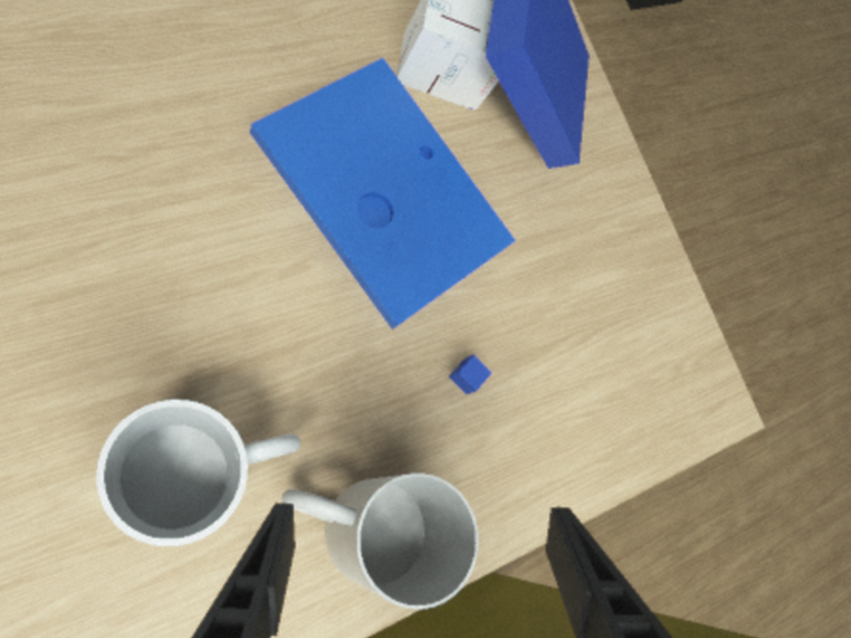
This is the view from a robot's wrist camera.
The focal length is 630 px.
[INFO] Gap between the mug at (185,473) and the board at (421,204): 0.120 m
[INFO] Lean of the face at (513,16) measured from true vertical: 41 degrees
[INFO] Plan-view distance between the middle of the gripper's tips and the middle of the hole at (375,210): 0.223 m
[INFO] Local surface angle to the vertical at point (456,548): 1 degree
